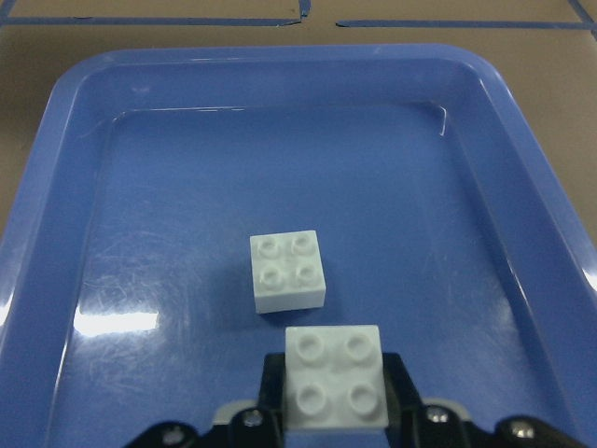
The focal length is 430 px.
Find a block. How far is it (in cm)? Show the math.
Location: (289, 282)
Edges: (284, 233), (291, 309)
Size in the image = √((291 - 284)² + (309 - 233)²) = 76 px
Actual size ≈ 3.5 cm
Depth = focal length · actual size / size in the image = 430 · 3.5 / 76 = 19.8 cm
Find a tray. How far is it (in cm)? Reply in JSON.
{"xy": [396, 149], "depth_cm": 26.7}
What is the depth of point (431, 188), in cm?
25.1
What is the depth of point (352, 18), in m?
0.353
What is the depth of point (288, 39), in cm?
33.3
